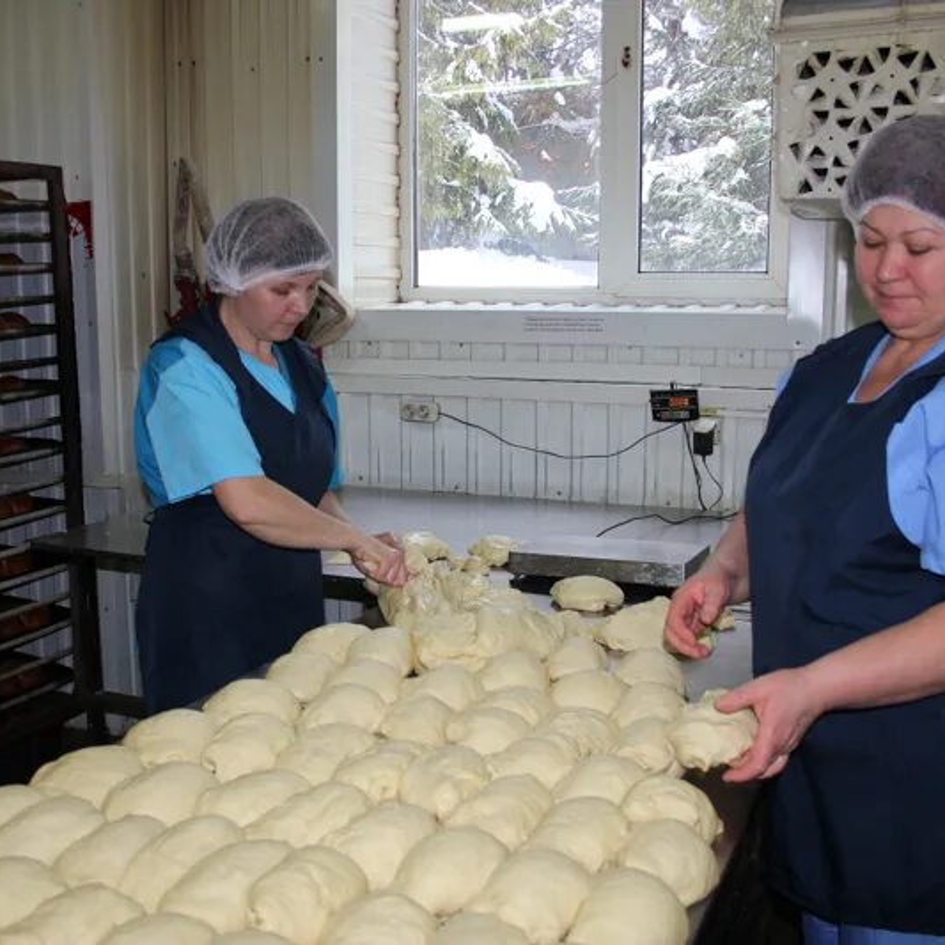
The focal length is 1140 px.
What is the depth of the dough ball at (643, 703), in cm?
180.9
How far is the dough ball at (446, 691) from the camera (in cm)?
189.8
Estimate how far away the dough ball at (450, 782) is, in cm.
155.3
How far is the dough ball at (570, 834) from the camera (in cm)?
143.2
